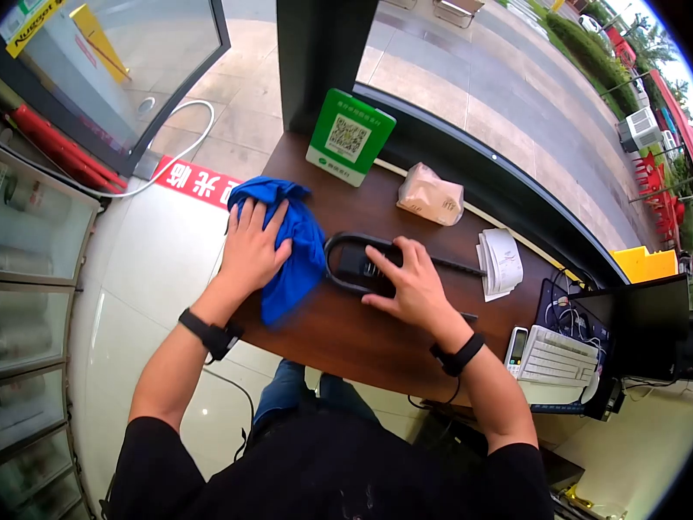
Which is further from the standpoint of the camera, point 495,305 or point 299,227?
point 495,305

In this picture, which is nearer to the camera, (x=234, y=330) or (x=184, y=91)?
(x=234, y=330)

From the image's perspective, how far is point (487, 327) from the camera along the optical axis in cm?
49.5

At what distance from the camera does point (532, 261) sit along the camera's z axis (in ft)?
1.749

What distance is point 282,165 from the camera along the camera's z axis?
46.5 centimetres

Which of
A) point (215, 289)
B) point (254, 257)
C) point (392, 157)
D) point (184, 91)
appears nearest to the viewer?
point (215, 289)

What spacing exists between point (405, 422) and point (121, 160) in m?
2.377

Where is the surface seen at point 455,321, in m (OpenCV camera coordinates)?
(0.164, 0.091, 0.367)

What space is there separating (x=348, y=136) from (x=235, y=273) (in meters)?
0.276

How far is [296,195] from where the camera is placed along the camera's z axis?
1.431 ft

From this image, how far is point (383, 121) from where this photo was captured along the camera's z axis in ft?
1.164

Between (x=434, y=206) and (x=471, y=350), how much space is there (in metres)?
0.247

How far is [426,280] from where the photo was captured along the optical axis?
402mm

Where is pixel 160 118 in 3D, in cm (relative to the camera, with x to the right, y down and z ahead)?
(-110.9, -86.9, 114.9)

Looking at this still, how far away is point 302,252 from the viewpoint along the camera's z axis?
43.1 cm

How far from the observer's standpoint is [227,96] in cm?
143.0

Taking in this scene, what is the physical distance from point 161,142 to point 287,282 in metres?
1.601

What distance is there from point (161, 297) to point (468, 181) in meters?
1.938

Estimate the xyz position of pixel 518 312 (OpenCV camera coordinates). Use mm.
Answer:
(395, 117, 509)

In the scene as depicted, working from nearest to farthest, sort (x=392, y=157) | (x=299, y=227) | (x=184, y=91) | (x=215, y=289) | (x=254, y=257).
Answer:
1. (x=215, y=289)
2. (x=254, y=257)
3. (x=299, y=227)
4. (x=392, y=157)
5. (x=184, y=91)

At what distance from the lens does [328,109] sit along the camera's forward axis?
0.368m

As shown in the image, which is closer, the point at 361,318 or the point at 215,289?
the point at 215,289

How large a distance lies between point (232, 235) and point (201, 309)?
132 millimetres
